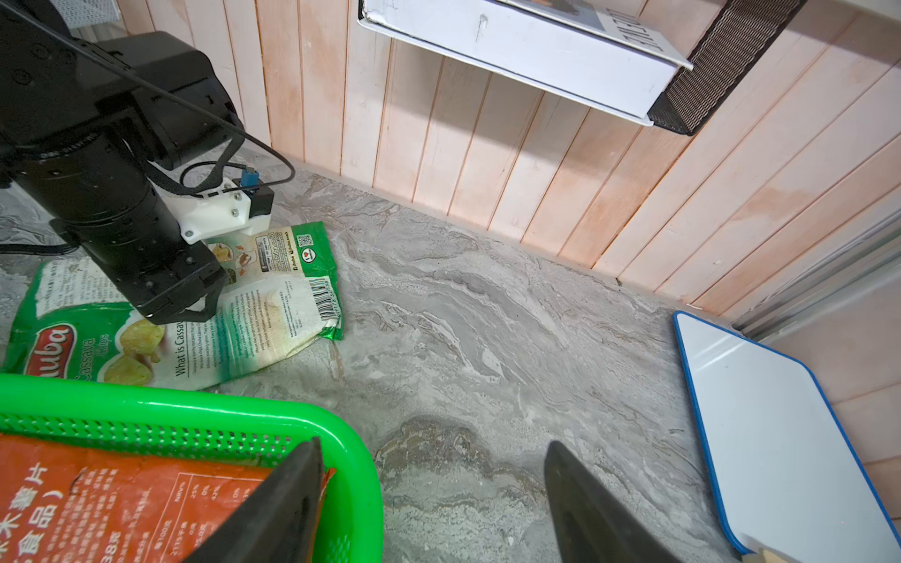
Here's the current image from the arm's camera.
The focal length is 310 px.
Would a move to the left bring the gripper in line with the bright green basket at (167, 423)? Yes
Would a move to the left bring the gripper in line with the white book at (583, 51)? No
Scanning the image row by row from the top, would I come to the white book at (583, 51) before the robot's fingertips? Yes
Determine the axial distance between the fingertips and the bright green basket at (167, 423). 8.1 cm
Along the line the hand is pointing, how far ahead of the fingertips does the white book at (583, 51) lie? 24.3 cm
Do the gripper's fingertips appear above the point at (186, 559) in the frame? Yes
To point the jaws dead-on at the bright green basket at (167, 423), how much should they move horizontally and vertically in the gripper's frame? Left 17.6 cm and down 8.5 cm
